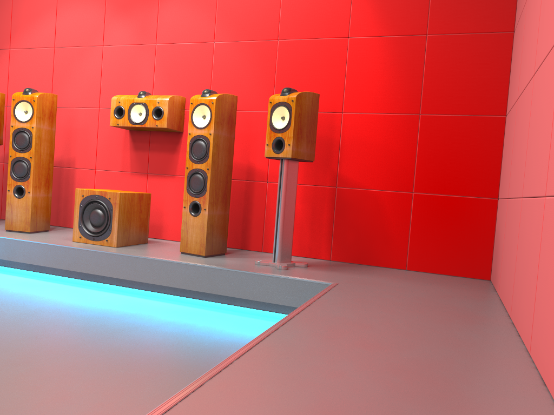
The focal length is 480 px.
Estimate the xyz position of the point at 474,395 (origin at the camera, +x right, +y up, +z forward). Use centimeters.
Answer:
(48, -46, 116)

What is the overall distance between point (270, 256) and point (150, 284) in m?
0.80

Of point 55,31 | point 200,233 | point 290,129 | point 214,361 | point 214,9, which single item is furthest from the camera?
point 55,31

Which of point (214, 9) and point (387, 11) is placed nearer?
point (387, 11)

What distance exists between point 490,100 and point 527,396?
85.3 inches

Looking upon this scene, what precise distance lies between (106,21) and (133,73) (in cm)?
51

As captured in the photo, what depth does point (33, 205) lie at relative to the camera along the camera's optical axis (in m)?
3.47

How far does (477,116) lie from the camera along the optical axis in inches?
115

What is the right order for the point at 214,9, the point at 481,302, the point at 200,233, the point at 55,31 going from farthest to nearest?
the point at 55,31 → the point at 214,9 → the point at 200,233 → the point at 481,302

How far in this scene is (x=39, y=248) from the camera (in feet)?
10.1

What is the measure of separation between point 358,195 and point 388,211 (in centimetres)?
22

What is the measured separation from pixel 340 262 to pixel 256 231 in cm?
64

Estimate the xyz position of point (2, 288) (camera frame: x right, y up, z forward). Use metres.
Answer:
(-1.62, -0.48, 2.84)

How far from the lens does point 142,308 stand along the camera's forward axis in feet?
8.64

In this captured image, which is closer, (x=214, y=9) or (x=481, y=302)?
(x=481, y=302)

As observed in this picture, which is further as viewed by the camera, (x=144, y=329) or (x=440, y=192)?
(x=440, y=192)

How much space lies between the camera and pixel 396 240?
310 cm

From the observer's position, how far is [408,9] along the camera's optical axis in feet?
10.0

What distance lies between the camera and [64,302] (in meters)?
2.62

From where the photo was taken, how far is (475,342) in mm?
1606

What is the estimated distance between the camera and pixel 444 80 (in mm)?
2994

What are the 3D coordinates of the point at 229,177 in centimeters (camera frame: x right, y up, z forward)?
(-31, 20, 312)

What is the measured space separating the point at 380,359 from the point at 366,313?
528 mm
